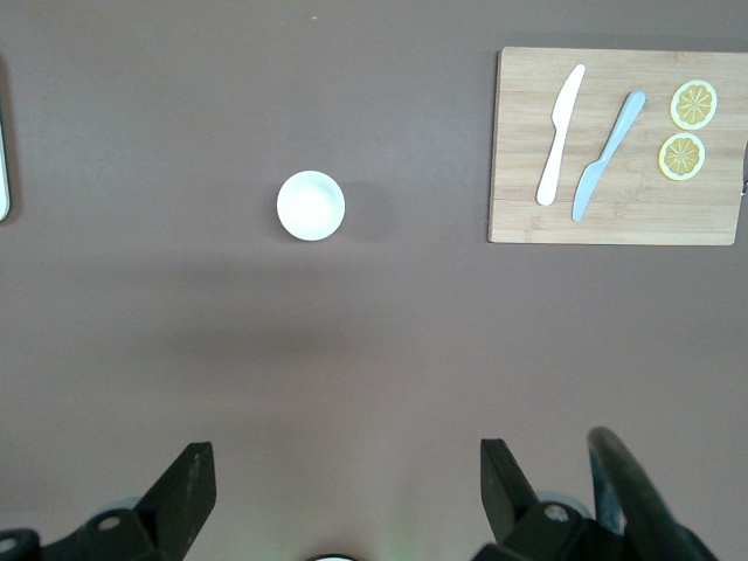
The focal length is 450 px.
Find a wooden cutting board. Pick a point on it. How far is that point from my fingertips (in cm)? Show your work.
Where the fingertips would meet: pixel (346, 447), depth ≈ 16.4 cm
Wooden cutting board: pixel (643, 187), depth ≈ 57.8 cm
Ahead = object depth − fingertip depth = 57.8 − 16.4 = 41.4 cm
Right of the fingertips ≈ 35.5 cm
Down from the fingertips ≈ -18.2 cm
Total distance = √(ahead² + right² + down²) = √(41.4² + 35.5² + (-18.2)²) = 57.5 cm
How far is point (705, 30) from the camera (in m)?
0.557
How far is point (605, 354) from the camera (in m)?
0.630
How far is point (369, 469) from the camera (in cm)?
65.2
